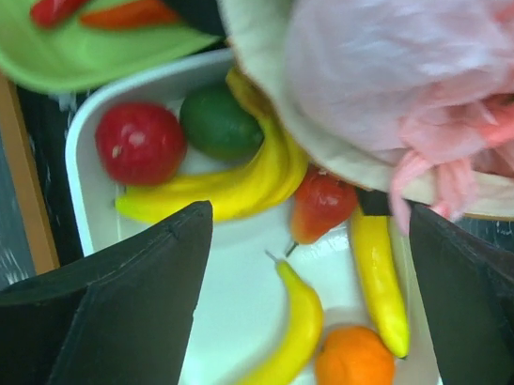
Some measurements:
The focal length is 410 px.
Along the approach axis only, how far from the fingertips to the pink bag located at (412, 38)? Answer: 50 mm.
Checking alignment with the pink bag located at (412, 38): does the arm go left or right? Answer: Right.
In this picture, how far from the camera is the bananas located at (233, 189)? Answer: 349 mm.
